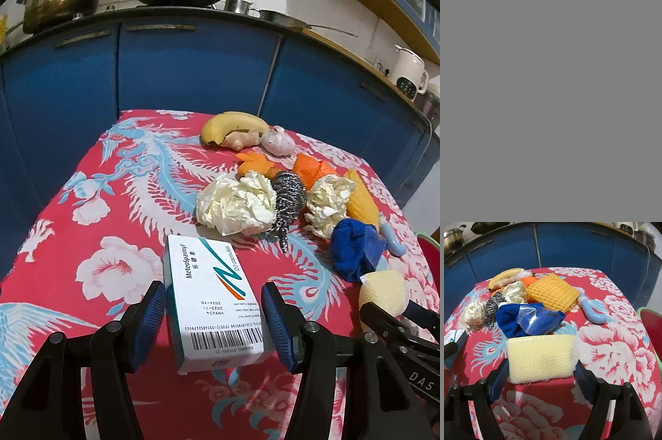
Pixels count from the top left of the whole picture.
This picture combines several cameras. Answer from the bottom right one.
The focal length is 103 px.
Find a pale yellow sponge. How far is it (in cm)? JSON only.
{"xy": [540, 355], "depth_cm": 11.0}
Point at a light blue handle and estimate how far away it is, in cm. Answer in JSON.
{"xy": [593, 312], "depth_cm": 15.3}
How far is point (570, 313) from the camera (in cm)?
18.0
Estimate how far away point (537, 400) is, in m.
0.101
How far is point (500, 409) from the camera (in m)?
0.095
